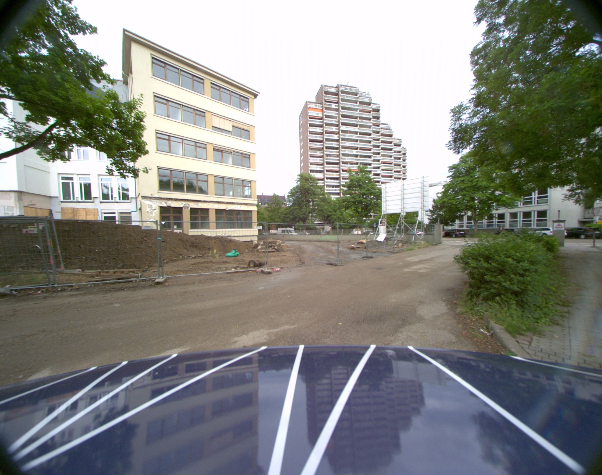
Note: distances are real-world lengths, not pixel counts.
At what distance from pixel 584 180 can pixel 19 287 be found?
71.9 ft

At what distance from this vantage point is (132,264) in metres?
9.94

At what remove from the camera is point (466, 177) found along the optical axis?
3245cm

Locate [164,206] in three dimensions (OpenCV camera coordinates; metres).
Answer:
(-14.90, -3.59, 22.79)

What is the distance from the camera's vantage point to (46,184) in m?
23.5

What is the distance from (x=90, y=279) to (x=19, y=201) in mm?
25135

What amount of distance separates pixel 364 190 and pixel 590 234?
88.3 ft

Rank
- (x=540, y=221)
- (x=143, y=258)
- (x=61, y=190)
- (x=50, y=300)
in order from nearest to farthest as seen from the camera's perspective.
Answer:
(x=50, y=300) < (x=143, y=258) < (x=61, y=190) < (x=540, y=221)

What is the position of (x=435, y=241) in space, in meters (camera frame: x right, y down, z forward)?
(13.29, 0.15, 21.08)

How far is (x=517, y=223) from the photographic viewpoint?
37.1 metres

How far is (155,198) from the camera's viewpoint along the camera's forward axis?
73.2 ft

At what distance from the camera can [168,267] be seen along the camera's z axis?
10.3 meters

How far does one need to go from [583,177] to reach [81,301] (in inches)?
791

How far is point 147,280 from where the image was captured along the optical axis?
781 cm

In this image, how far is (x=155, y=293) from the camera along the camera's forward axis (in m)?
6.14

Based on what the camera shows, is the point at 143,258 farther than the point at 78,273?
Yes

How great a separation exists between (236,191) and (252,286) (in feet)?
99.1

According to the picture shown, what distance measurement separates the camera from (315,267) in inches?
367

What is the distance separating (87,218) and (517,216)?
66376mm

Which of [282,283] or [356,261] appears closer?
[282,283]

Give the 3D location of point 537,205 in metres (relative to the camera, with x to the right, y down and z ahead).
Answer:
(38.36, -5.55, 34.50)

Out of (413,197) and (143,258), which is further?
(413,197)

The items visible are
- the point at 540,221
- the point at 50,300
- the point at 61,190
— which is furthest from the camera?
the point at 540,221
